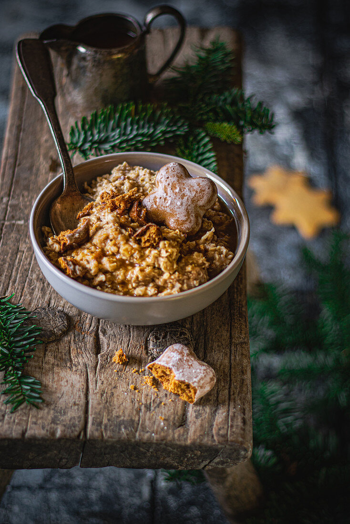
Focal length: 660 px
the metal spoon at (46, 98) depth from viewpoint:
50.7 cm
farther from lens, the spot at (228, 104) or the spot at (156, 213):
the spot at (228, 104)
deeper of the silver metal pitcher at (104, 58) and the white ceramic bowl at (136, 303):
the silver metal pitcher
